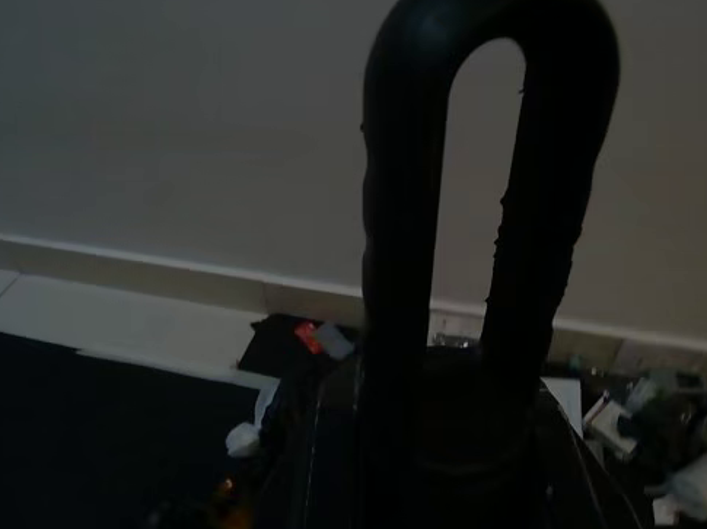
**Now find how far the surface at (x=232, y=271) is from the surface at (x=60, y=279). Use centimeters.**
33.6

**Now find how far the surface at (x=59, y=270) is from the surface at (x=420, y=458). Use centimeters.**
108.9

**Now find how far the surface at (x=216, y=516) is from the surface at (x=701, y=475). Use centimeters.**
56.6

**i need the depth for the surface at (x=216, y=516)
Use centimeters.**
62.5

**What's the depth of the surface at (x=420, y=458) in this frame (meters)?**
0.069

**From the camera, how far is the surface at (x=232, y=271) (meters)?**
0.938

